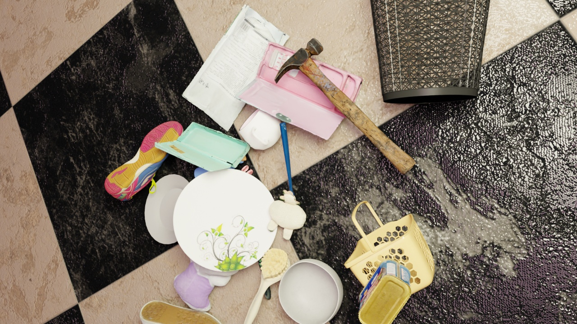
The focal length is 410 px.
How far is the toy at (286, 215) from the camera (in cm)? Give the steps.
Edge pixels: (295, 198), (268, 229)
Real span: about 9.2 cm
Apparent span = sqrt((295 - 268)^2 + (229 - 198)^2) = 41 px
Depth = focal length * real span / apparent span = 410 * 9.2 / 41 = 92.0 cm
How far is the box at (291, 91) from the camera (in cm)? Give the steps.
Edge pixels: (262, 59), (355, 99)
Real span: about 21.9 cm
Apparent span = sqrt((355 - 262)^2 + (99 - 59)^2) = 101 px
Depth = focal length * real span / apparent span = 410 * 21.9 / 101 = 88.9 cm
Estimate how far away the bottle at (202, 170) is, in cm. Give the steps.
Edge pixels: (193, 173), (251, 170)
Real span: about 13.8 cm
Apparent span = sqrt((251 - 193)^2 + (173 - 170)^2) = 58 px
Depth = focal length * real span / apparent span = 410 * 13.8 / 58 = 97.6 cm
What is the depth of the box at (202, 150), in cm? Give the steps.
Edge pixels: (154, 145), (249, 148)
Real span: about 22.0 cm
Apparent span = sqrt((249 - 154)^2 + (148 - 145)^2) = 95 px
Depth = focal length * real span / apparent span = 410 * 22.0 / 95 = 94.9 cm
